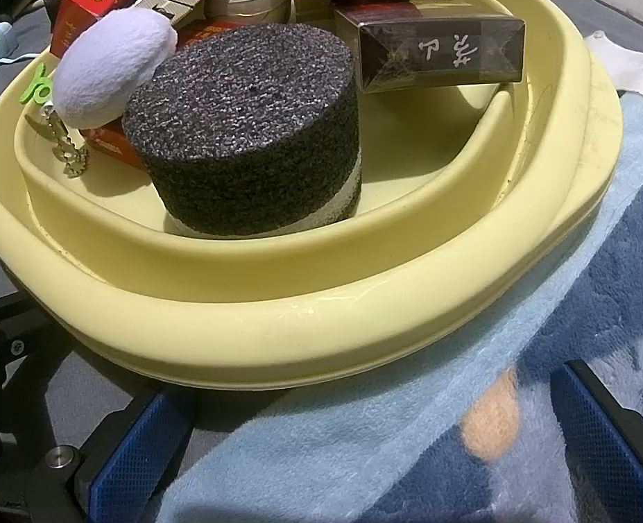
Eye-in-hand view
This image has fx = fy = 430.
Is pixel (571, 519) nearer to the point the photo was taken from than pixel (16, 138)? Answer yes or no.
Yes

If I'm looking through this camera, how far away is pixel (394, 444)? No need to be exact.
10 cm

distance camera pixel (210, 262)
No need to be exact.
10 cm

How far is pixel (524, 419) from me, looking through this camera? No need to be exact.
10 cm

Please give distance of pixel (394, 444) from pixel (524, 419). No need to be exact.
4 cm

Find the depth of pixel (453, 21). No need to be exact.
11 cm

